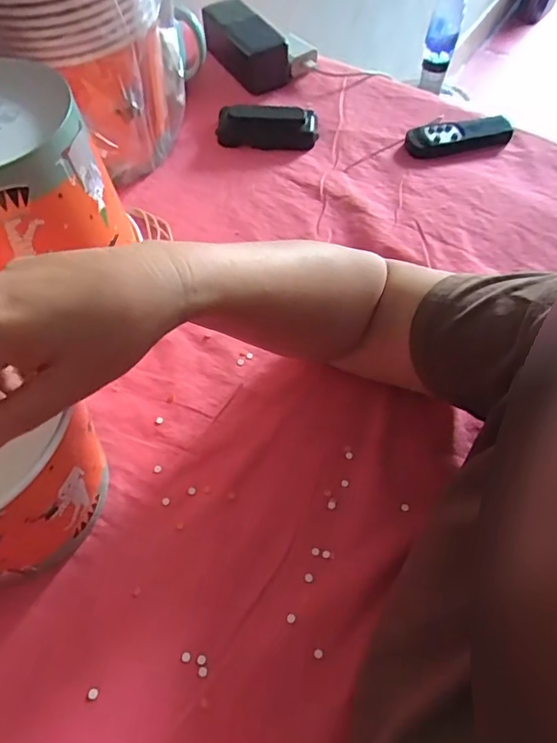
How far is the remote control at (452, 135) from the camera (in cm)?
56.5
